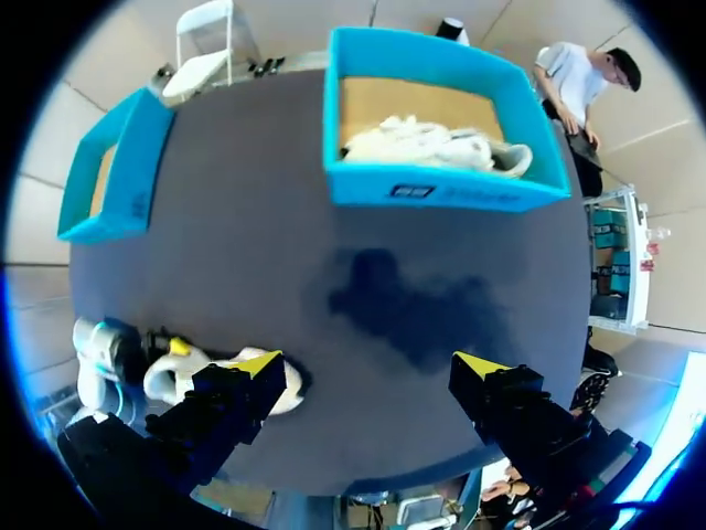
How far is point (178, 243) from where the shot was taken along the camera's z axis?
1.052 ft

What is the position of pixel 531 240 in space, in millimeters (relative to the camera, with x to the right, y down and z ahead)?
(339, -65, 397)

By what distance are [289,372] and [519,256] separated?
461 mm

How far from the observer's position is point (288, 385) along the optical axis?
291 mm

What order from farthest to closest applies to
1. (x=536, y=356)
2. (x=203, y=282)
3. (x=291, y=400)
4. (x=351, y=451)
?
(x=536, y=356)
(x=351, y=451)
(x=203, y=282)
(x=291, y=400)

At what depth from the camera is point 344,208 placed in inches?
13.98

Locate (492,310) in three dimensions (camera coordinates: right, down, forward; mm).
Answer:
(230, 73, 386)

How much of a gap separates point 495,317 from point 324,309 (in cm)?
31.1

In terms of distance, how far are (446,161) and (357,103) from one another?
22.4 cm

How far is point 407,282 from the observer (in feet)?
1.204

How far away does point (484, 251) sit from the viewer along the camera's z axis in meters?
0.383

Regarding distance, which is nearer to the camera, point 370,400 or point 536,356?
point 370,400

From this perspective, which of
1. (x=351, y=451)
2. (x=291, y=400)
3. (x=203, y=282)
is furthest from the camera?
(x=351, y=451)

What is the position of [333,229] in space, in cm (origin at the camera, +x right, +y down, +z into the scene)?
(-5.5, -6.6, 35.4)

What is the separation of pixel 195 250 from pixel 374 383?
39.0 centimetres

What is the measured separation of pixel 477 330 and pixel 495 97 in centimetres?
52.0

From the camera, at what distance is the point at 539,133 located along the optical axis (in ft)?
0.918

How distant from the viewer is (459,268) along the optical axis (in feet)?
1.237

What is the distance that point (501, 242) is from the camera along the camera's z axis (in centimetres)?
38.8

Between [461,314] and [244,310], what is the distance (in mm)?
367

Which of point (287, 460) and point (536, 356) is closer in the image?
point (287, 460)

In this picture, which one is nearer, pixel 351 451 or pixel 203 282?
pixel 203 282

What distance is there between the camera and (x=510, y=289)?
0.390m
